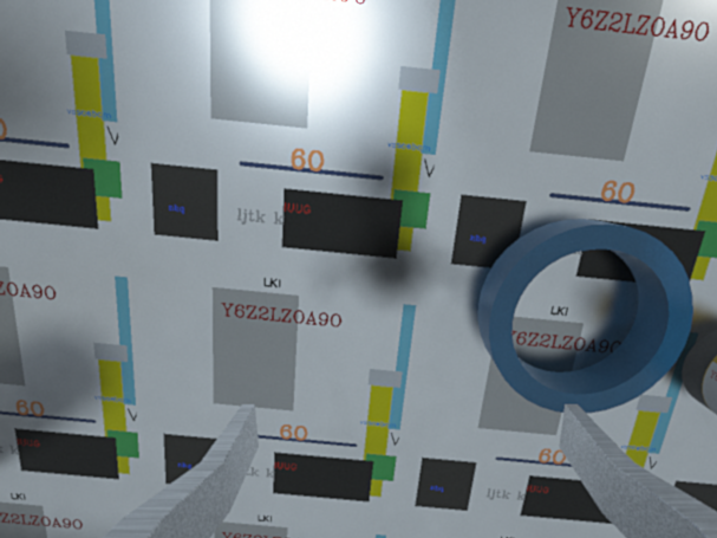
the roll of tape seen at column 636, row 351 or the surface at column 440, row 404 nearest fingertips:
The surface at column 440, row 404
fingertip centering move for the surface at column 423, row 445:
Right 2 cm, down 8 cm
offset from gripper axis to the surface at column 627, row 442:
Right 14 cm, down 7 cm
the surface at column 627, row 442 distance along gripper axis:
9 cm
remaining stroke from the gripper tips to the surface at column 423, row 445:
9 cm
